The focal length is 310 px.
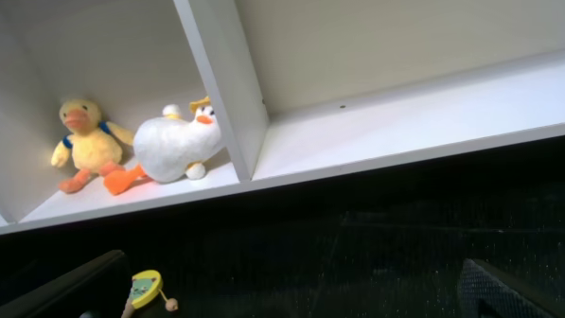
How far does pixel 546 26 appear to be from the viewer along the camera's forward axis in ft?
1.418

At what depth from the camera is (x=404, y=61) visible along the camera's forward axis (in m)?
0.460

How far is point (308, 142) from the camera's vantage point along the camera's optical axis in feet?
1.214

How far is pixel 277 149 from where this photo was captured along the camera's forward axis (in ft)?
1.228

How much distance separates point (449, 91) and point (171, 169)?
1.181 feet

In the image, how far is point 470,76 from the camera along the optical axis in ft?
1.420

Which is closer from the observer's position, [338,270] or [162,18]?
[338,270]

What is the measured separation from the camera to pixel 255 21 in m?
0.440

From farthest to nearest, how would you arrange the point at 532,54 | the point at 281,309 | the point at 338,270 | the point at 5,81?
1. the point at 532,54
2. the point at 5,81
3. the point at 338,270
4. the point at 281,309

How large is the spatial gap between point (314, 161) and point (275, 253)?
0.112 m

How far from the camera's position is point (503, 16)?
42.8cm

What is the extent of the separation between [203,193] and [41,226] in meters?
0.223

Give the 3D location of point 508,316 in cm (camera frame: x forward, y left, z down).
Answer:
(6.5, -4.8, 3.3)

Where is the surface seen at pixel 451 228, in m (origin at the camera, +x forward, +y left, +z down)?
(0.313, -0.171, 0.070)

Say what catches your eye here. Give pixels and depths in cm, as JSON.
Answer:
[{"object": "stick", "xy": [145, 290], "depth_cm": 32.8}, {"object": "yellow plush duck", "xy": [86, 144], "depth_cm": 42.8}, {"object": "white plush goose", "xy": [173, 145], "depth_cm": 33.8}]

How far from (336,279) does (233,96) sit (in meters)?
0.208

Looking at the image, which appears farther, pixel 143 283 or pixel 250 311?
pixel 143 283

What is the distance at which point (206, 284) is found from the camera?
0.329 m
